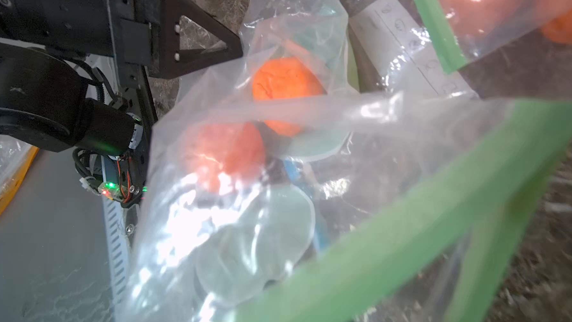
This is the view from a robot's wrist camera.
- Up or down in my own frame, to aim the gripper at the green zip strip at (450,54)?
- To aim directly at the green zip strip at (450,54), the end effector must shift, in its own frame, up.
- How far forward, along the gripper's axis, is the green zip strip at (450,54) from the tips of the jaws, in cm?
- The remaining forward travel before the fingers are even with the green zip strip at (450,54) is 9.1 cm.
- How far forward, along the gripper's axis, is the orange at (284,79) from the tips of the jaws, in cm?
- The remaining forward travel before the fingers are even with the orange at (284,79) is 13.7 cm.
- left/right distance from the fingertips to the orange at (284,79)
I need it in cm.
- In the left-right direction, the orange at (284,79) is displaced from the claw by 1.5 cm to the left.
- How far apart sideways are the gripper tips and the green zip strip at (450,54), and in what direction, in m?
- Laterally, the green zip strip at (450,54) lies away from the gripper tips by 0.096 m to the right.
